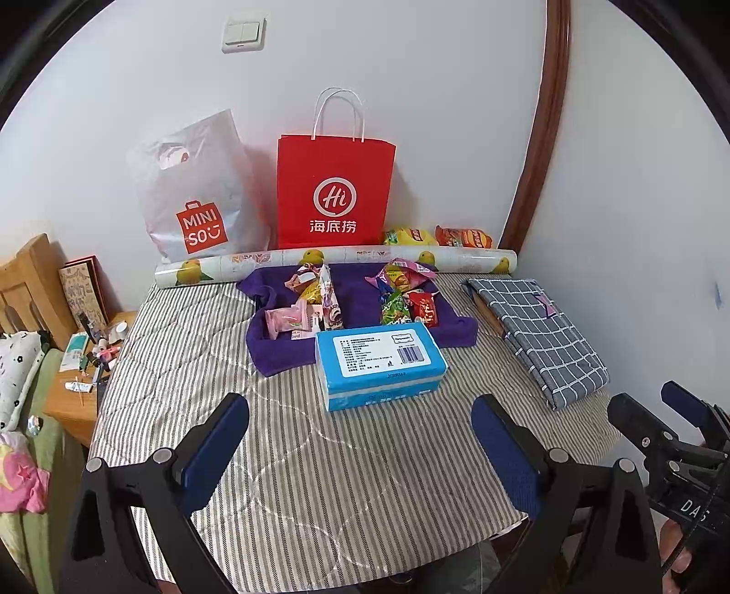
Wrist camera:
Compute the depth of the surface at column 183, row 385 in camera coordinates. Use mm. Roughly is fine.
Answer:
~326 millimetres
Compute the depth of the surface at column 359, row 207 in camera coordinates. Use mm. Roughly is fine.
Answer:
~539 millimetres
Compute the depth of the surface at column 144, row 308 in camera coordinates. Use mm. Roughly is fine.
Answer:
~426 millimetres
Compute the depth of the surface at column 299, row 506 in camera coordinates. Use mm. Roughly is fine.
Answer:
~239 millimetres
